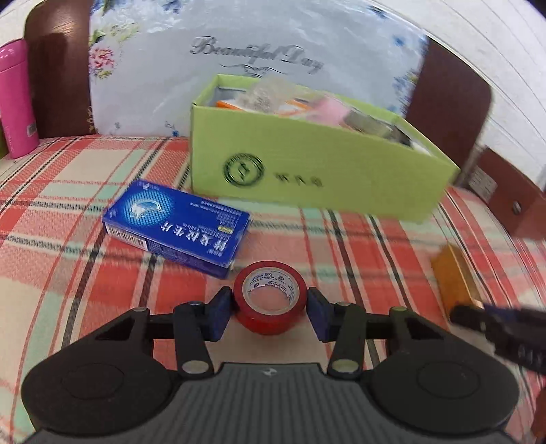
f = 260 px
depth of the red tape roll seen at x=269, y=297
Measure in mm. ~151 mm
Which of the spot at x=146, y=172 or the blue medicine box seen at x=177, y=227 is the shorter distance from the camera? The blue medicine box seen at x=177, y=227
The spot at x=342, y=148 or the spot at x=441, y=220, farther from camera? The spot at x=441, y=220
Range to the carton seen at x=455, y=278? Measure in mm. ~191 mm
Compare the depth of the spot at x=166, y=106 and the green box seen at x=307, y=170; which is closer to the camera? The green box seen at x=307, y=170
